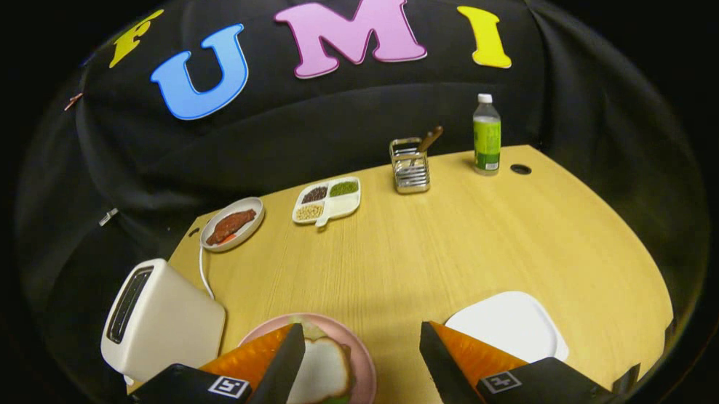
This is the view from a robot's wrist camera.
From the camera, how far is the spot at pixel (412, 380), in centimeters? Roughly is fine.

19 cm.

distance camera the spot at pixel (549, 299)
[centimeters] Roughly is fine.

22 cm.

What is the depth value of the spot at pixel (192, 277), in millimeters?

444 mm.

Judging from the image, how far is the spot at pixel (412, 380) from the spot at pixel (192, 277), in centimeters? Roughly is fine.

53 cm.

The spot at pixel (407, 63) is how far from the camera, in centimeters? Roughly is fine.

54 cm.

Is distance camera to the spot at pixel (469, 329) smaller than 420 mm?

Yes.

